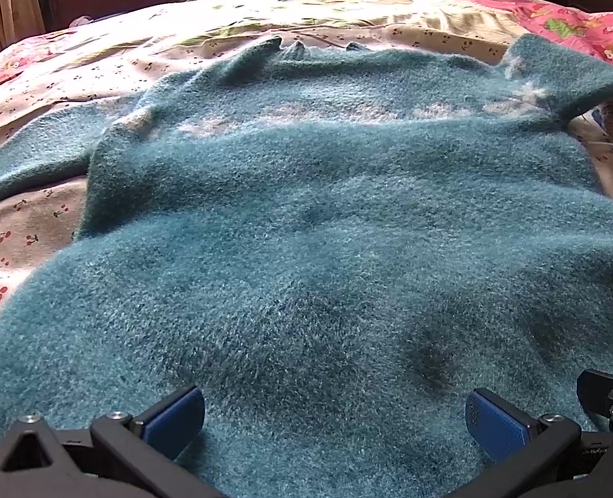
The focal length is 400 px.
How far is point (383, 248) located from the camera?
0.703ft

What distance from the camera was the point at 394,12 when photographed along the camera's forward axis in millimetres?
669

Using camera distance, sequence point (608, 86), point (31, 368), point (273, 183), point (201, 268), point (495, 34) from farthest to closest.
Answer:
point (495, 34) → point (608, 86) → point (273, 183) → point (201, 268) → point (31, 368)

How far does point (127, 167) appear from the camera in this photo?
0.277 m

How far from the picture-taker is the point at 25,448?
0.067 metres

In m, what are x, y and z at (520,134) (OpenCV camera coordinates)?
(0.189, -0.109, 0.317)

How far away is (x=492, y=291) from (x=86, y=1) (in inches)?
92.80

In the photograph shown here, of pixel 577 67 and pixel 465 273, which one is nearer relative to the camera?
pixel 465 273

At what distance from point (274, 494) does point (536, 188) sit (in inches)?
10.48

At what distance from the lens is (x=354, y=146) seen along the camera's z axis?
296mm

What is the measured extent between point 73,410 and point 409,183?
0.773 ft

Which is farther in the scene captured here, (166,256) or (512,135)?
(512,135)

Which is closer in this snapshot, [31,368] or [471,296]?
[31,368]

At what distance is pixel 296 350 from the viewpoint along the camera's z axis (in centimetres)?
16.9

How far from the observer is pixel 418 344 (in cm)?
16.7

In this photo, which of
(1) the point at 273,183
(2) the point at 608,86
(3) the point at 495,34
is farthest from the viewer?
(3) the point at 495,34

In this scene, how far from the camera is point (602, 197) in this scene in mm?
243

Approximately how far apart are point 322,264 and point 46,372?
141 mm

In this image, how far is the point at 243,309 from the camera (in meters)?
0.184

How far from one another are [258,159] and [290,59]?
0.211 m

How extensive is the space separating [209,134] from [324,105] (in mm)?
111

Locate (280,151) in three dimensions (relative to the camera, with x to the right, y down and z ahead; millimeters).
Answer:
(-20, -72, 292)

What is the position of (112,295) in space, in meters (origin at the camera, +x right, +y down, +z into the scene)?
(-0.099, 0.021, 0.187)
